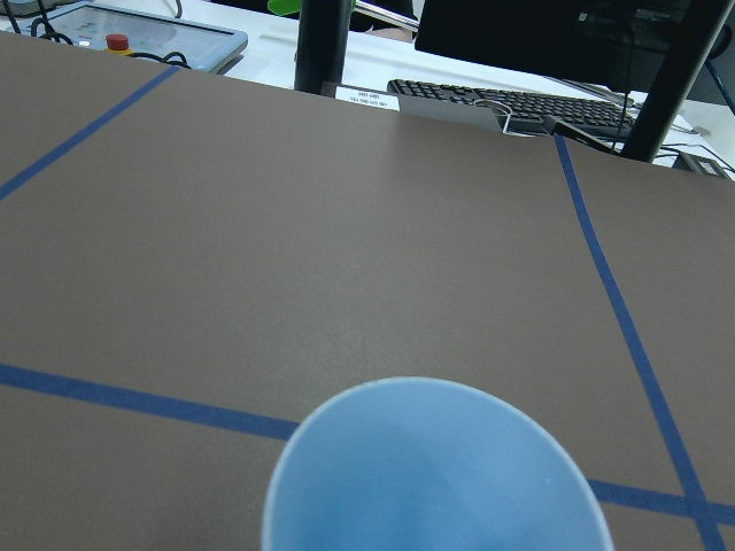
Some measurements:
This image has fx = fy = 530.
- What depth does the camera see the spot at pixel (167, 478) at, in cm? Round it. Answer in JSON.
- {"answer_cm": 21}
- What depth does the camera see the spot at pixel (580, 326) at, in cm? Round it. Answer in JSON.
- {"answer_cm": 33}
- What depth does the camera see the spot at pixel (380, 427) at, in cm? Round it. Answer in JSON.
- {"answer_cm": 17}
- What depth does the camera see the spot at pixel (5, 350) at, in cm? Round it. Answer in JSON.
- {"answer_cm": 24}
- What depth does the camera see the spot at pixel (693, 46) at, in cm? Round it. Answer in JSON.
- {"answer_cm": 55}
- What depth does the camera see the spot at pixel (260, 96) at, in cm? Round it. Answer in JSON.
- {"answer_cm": 52}
